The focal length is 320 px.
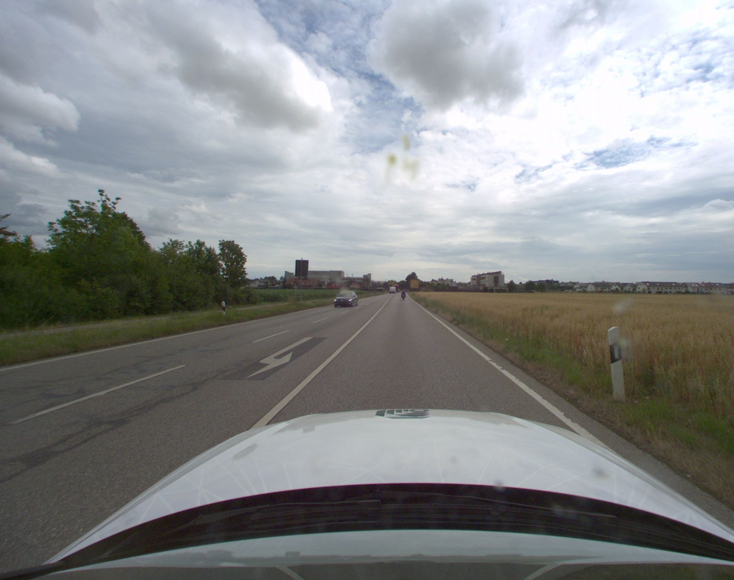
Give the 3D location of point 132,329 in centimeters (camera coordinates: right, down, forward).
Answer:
(-848, 141, 1284)

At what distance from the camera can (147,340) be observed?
11.4m

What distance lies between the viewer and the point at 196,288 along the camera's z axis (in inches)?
1032

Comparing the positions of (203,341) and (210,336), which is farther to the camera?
(210,336)

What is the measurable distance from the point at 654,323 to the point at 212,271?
102ft

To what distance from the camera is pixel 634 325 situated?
6.56 m

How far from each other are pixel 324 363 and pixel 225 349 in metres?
3.55

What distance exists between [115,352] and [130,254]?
1509 cm

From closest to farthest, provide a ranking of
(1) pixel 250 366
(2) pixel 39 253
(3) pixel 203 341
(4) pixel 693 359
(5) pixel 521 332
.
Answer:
(4) pixel 693 359
(1) pixel 250 366
(5) pixel 521 332
(3) pixel 203 341
(2) pixel 39 253

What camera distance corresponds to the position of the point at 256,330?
13.6m

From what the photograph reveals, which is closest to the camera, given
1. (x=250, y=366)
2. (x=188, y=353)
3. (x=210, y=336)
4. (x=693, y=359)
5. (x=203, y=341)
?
(x=693, y=359)

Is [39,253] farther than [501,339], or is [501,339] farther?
[39,253]

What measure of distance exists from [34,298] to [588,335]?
21727 millimetres

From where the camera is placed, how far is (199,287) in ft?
86.4

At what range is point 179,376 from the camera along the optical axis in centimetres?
628

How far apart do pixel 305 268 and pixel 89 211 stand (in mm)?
15230

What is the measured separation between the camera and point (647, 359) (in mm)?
5359

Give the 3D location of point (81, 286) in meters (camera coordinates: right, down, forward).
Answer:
(-14.68, -0.19, 18.50)

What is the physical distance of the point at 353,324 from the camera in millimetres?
14978

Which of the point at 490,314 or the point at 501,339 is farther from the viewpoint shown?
the point at 490,314

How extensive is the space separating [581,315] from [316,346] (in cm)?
747

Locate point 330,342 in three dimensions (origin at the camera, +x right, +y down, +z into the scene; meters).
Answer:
(-1.02, 1.55, 9.89)

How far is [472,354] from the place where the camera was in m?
7.62
